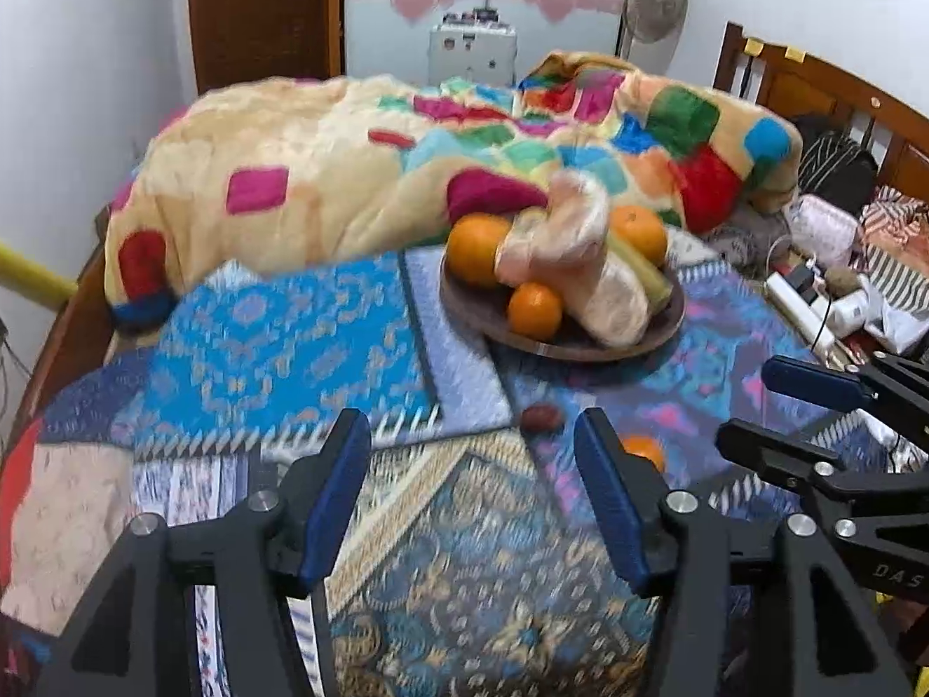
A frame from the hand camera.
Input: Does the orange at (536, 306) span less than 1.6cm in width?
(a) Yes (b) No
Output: (b) No
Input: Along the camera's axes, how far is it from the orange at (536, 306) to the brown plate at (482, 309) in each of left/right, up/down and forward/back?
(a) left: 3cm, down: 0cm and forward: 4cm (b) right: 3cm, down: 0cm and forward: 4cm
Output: (a) left: 3cm, down: 0cm and forward: 4cm
